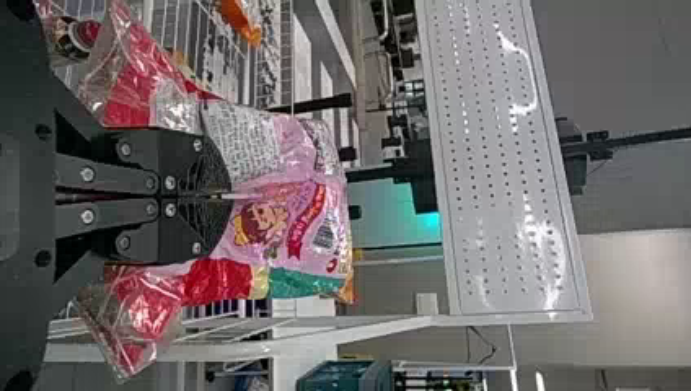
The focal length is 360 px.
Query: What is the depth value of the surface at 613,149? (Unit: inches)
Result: 52.6 in
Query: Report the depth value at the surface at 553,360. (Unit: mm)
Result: 1846 mm
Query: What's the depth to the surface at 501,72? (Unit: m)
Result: 0.592 m
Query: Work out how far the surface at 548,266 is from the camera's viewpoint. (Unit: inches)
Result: 20.0 in
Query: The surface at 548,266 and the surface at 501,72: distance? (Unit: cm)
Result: 32.2 cm
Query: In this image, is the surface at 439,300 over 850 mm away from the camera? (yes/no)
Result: yes
